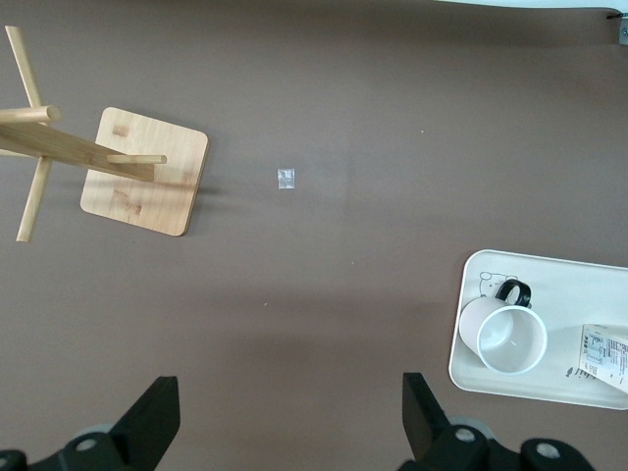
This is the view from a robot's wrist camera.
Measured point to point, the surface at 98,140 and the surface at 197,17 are 9.3 in apart.
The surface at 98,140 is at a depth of 22.1 in.
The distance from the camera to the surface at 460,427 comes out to 4.3 in.
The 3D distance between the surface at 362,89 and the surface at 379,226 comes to 8.1 in.
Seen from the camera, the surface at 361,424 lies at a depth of 23.3 in.
